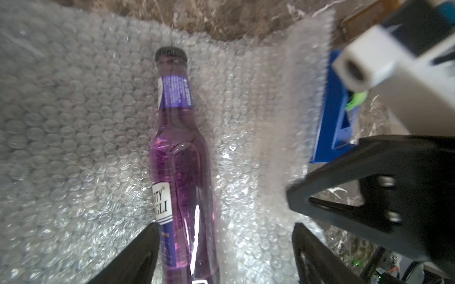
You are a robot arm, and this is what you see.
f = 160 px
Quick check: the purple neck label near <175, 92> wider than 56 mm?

no

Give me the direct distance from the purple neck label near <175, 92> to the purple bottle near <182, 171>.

roughly 64 mm

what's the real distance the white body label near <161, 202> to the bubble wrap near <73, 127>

roughly 98 mm

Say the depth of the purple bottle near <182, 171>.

roughly 130 mm

